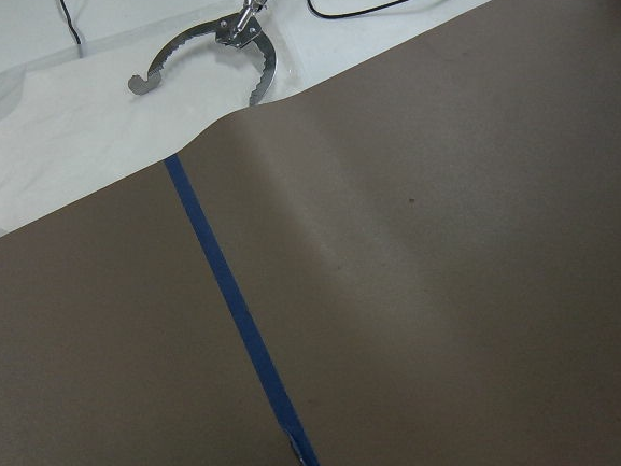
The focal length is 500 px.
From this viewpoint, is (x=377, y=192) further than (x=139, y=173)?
No

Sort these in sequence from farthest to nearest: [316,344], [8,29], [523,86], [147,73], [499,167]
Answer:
1. [8,29]
2. [147,73]
3. [523,86]
4. [499,167]
5. [316,344]

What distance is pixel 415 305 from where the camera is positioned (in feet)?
0.89

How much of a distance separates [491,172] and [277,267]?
142 mm

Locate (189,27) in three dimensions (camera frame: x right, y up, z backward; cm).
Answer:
(-13.4, 22.9, -56.2)

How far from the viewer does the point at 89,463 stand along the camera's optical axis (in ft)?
0.86

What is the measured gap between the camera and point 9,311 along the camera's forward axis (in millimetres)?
311

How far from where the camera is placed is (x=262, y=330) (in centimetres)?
27.9

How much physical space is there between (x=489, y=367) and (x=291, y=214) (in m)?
0.14

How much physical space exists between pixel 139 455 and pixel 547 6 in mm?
393

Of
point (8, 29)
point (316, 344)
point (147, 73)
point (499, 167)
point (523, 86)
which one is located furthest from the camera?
point (8, 29)

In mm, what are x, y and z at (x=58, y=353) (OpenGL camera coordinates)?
(-146, -70, -293)

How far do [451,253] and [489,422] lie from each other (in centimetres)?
9.1

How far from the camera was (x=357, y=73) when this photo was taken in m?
0.36

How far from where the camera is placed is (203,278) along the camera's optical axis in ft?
0.98

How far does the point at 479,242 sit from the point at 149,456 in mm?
212

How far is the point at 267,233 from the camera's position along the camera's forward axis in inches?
12.10

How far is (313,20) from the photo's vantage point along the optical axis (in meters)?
0.54

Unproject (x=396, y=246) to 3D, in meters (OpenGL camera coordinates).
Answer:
(0.050, -0.008, -0.290)

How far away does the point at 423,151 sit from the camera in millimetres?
318

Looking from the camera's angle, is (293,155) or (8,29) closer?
(293,155)

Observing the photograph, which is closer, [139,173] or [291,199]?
[291,199]

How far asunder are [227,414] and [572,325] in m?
0.18
